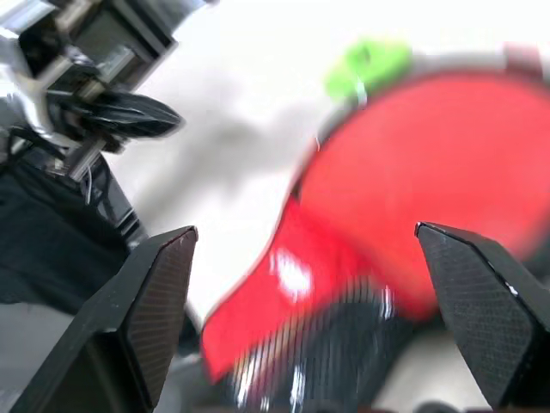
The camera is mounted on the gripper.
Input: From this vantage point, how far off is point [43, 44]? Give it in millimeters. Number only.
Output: 240
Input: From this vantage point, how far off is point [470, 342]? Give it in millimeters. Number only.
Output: 78
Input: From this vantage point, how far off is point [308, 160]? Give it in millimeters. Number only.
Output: 256
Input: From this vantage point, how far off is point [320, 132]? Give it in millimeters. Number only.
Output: 302
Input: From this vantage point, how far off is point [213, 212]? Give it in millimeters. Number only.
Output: 321
